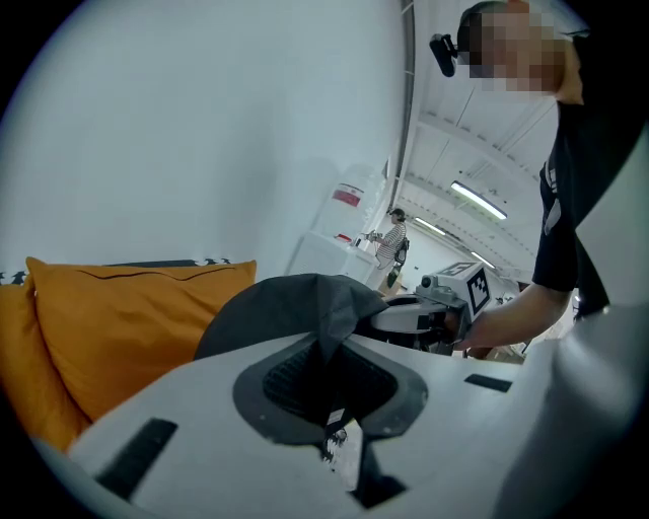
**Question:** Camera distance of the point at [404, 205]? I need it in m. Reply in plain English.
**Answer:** From the viewpoint of this photo, the point at [404, 205] is 4.60 meters away.

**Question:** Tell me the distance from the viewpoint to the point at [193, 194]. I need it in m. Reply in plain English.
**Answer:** Seen from the camera, the point at [193, 194] lies at a depth of 0.31 meters.

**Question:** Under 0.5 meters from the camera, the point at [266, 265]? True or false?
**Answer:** false

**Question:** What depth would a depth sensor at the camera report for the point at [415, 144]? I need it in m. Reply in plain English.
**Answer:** The point at [415, 144] has a depth from the camera of 2.00 meters.

